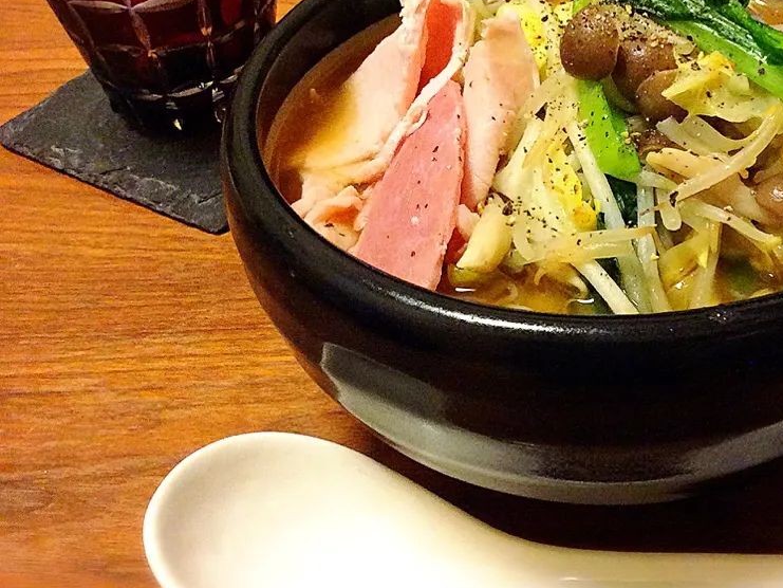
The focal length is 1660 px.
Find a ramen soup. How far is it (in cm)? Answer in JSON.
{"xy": [614, 144], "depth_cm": 40.2}
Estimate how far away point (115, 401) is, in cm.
42.4
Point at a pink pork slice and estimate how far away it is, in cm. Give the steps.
Location: (418, 196)
Endpoints: (393, 274), (454, 81)
Size in pixels = √((454 − 393)² + (274 − 81)²) = 202 px
Physical size ≈ 4.9 cm
Depth = focal length × physical size / size in pixels = 1660 × 4.9 / 202 = 40.3 cm
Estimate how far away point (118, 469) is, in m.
0.407
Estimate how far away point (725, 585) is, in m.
0.350
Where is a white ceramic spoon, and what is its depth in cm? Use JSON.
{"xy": [461, 572], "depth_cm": 36.3}
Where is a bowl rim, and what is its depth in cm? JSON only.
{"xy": [666, 326], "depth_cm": 33.4}
